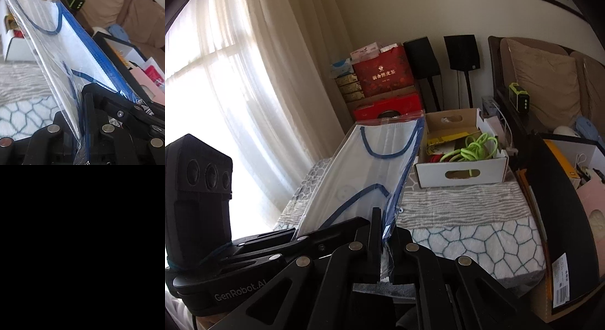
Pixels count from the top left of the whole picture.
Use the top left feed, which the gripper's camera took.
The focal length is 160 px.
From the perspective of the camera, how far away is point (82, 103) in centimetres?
11.6

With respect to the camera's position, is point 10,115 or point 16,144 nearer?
point 16,144

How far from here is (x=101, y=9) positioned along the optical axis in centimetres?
106.0

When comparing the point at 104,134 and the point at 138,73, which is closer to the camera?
the point at 104,134

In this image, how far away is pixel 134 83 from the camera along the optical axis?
382 millimetres

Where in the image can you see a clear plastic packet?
(55, 44)

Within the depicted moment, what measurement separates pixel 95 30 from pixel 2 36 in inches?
29.22

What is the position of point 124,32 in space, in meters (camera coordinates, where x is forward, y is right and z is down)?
(1.105, 0.316, -0.371)

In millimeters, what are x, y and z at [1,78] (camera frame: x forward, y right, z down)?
(268, -153, -4)

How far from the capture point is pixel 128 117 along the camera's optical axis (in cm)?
11.1

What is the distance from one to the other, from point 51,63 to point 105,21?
1.125 meters

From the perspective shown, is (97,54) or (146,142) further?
(97,54)

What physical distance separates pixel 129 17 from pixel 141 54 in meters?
0.885

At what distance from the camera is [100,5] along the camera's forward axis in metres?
1.042

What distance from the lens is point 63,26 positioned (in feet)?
0.593

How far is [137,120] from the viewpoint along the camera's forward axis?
103 millimetres

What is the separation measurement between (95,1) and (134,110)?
3.491ft

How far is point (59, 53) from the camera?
0.155 m
